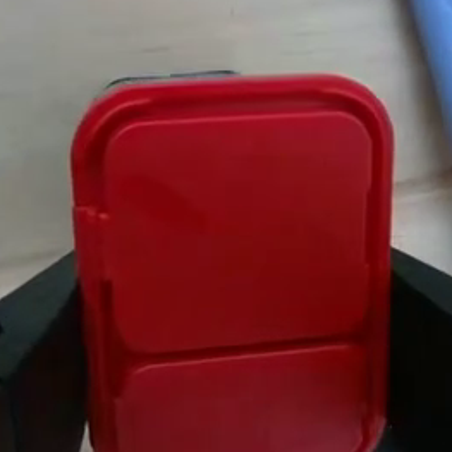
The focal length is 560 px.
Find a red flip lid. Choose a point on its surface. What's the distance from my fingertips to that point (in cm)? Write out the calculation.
Where the fingertips would meet: at (226, 262), depth ≈ 11.0 cm
Red flip lid: at (232, 167), depth ≈ 7.7 cm
Ahead = object depth - fingertip depth = 7.7 - 11.0 = -3.3 cm
Right of the fingertips ≈ -0.2 cm
Down from the fingertips ≈ -1.9 cm
Distance = √(ahead² + right² + down²) = √((-3.3)² + (-0.2)² + (-1.9)²) = 3.8 cm
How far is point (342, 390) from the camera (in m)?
0.085
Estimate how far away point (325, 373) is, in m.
0.084
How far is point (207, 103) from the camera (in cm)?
7.7
